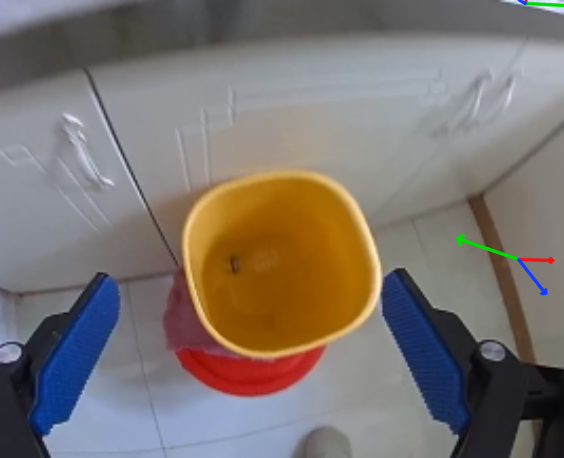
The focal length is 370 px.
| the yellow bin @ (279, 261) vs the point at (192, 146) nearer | the point at (192, 146) |
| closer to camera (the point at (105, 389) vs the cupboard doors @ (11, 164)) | the cupboard doors @ (11, 164) |
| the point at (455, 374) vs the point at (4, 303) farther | the point at (4, 303) |
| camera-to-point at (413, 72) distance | 31.8 cm |
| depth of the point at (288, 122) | 35.4 cm |
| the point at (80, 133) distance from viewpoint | 27.5 cm |
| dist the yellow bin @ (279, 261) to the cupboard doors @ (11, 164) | 43.3 cm |
